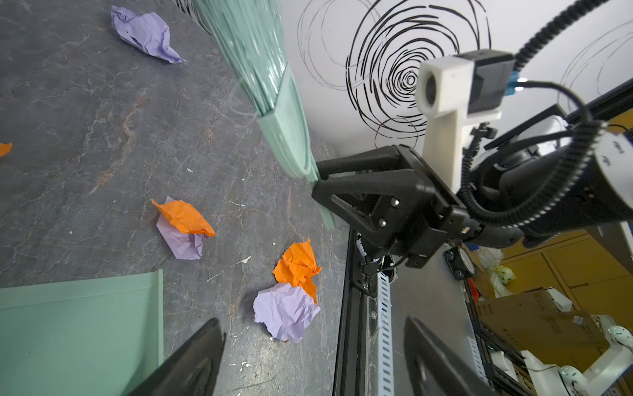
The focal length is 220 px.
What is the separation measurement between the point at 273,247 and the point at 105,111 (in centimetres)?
28.7

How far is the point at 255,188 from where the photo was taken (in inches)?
15.40

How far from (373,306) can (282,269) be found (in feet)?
0.684

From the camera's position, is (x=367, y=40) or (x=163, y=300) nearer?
(x=163, y=300)

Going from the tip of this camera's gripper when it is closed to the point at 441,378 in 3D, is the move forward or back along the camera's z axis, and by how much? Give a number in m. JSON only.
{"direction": "back", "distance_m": 0.026}

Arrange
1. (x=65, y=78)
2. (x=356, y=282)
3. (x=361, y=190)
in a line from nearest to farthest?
1. (x=361, y=190)
2. (x=65, y=78)
3. (x=356, y=282)

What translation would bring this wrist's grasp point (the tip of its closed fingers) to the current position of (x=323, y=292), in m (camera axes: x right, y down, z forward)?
(0.017, 0.095, 0.287)

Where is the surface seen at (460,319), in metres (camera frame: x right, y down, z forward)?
(0.419, 0.317, 0.632)

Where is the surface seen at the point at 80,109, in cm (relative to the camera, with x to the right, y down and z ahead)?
(-29.2, -10.8, 27.6)

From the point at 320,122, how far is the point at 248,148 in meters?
0.303

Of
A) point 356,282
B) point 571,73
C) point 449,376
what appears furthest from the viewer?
point 571,73

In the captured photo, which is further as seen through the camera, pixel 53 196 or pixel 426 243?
pixel 53 196

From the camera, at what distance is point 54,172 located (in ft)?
0.765

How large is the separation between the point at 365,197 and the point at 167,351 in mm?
246

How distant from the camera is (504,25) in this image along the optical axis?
17.71 inches

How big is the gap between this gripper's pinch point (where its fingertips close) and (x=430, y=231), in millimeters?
118

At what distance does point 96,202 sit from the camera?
0.800 ft

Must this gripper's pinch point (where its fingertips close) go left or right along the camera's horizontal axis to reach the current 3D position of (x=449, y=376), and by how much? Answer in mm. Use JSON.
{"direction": "right", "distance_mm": 41}

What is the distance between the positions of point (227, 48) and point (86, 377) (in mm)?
269

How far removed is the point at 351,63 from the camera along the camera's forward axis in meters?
0.547

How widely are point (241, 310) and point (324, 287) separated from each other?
149 millimetres

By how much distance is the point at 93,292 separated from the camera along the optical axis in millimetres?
210

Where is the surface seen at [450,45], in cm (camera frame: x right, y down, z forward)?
(30.0, -32.1, 48.8)

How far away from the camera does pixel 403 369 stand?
0.409 metres

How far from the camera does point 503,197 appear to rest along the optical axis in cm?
18.5

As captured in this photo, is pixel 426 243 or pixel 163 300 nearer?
pixel 426 243

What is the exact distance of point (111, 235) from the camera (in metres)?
0.239
